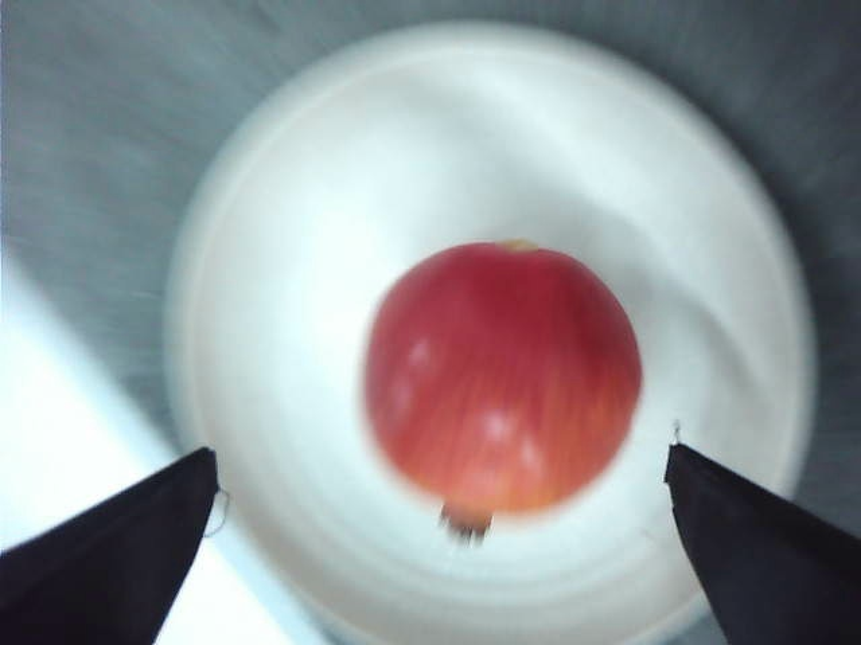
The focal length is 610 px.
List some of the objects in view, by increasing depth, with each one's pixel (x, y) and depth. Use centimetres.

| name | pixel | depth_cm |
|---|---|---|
| red pomegranate | [501, 376] | 13.8 |
| white bowl | [389, 152] | 19.6 |

